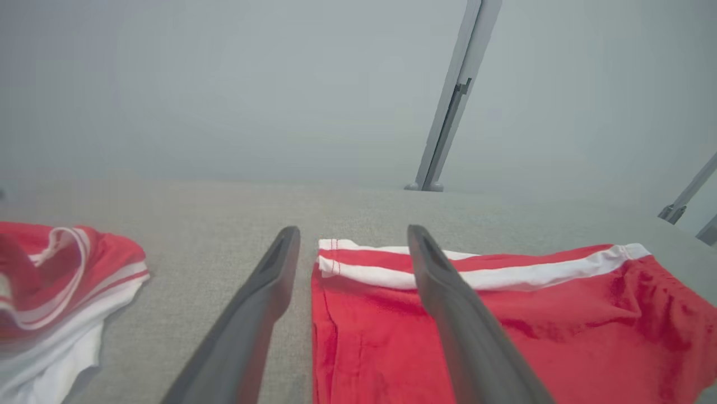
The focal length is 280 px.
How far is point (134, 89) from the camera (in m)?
0.489
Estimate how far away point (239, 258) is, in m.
0.238
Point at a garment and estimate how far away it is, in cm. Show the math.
Pixel: (73, 270)
Endpoints: (74, 228), (74, 380)
Span in the image = 380 - 228 = 152 px
Physical span: about 8.7 cm
Distance = focal length * physical span / span in the image = 280 * 8.7 / 152 = 16.0 cm
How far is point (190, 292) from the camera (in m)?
0.203
